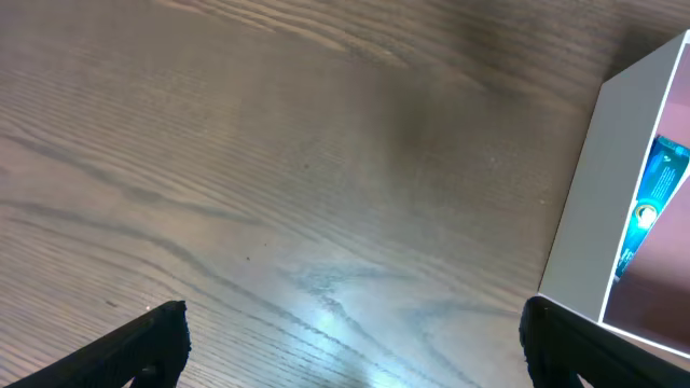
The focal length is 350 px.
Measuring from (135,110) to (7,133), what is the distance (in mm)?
153

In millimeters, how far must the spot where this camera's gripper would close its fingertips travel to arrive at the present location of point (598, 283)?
197

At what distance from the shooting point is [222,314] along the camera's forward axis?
0.33 m

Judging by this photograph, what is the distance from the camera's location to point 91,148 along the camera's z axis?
362 millimetres

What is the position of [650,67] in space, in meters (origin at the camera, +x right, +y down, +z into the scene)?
(0.205, -0.086, 0.234)

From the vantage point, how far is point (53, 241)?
0.36 m

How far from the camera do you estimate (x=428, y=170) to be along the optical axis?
31.6cm

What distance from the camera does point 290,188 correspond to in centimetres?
33.2

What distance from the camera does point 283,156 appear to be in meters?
0.33

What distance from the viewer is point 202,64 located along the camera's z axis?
0.35 metres

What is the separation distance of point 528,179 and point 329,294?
0.20 metres

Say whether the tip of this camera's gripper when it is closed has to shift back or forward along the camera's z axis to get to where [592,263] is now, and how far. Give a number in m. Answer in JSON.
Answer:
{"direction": "forward", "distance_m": 0.133}

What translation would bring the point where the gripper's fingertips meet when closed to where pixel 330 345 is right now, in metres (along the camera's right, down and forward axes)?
(-0.014, 0.104, 0.223)

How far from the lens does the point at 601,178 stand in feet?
0.83

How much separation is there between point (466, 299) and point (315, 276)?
136 mm

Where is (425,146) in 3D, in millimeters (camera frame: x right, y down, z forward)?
(71, -44, 318)

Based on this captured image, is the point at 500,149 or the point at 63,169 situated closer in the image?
the point at 500,149

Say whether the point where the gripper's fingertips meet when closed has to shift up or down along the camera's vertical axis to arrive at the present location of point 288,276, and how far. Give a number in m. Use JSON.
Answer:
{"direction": "down", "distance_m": 0.043}

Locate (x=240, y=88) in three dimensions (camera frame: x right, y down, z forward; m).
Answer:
(-0.105, -0.104, 0.344)

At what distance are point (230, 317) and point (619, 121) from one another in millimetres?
362

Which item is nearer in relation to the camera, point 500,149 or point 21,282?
point 500,149

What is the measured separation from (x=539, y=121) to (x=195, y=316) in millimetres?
366

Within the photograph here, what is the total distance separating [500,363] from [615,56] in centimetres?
28.4

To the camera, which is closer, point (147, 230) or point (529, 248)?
point (529, 248)

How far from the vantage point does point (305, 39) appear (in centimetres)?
33.8
